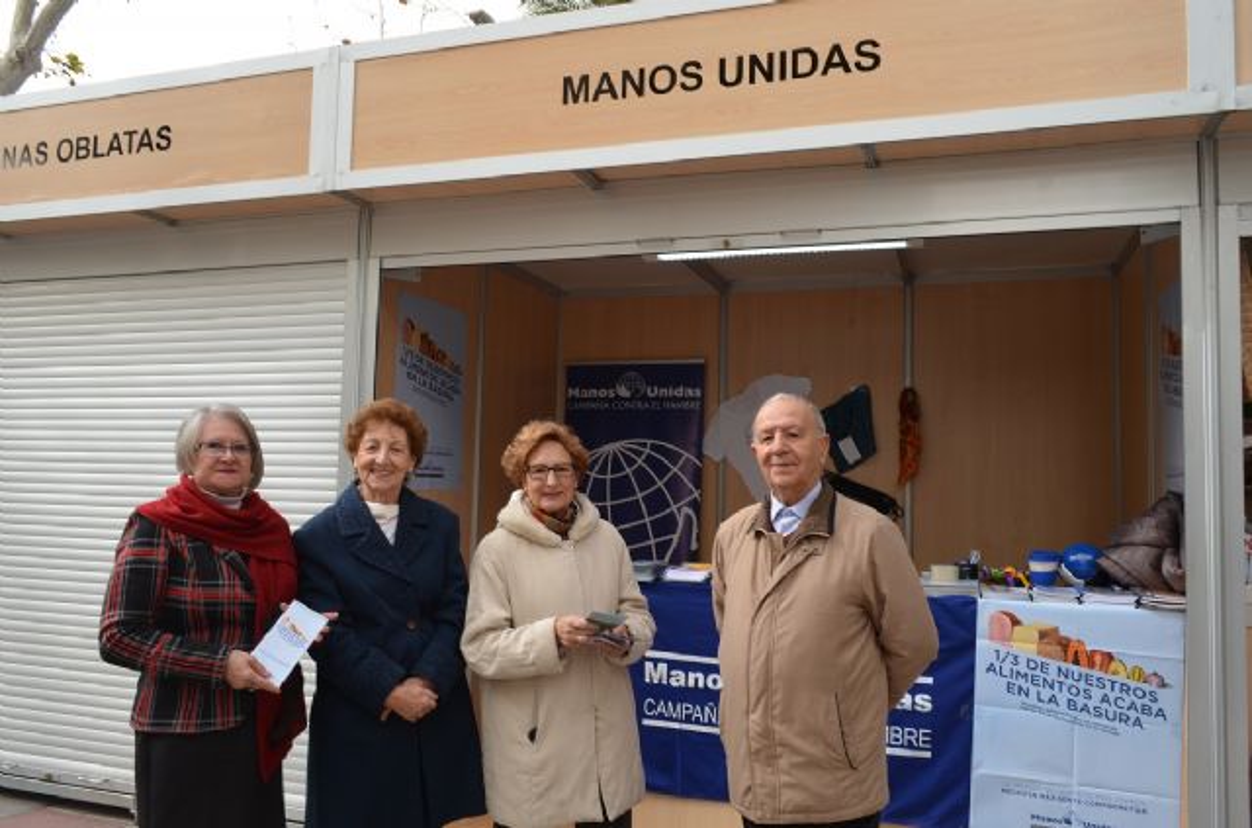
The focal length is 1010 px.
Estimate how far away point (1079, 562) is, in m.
4.01
